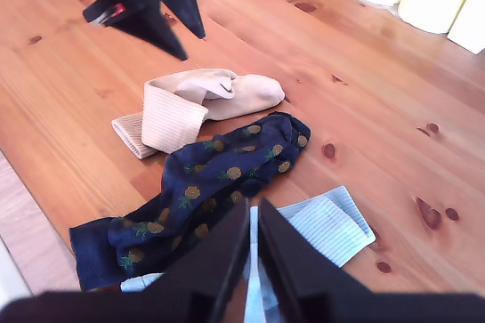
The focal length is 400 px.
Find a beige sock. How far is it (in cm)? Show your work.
Position in the image: (182, 99)
Edges: (119, 135), (253, 74)
Apparent size = √((253 - 119)² + (135 - 74)²) = 147 px
Actual size ≈ 18.7 cm
Depth = focal length × actual size / apparent size = 400 × 18.7 / 147 = 50.9 cm
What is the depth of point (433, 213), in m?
0.447
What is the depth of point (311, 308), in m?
0.064
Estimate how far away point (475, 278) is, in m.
0.400
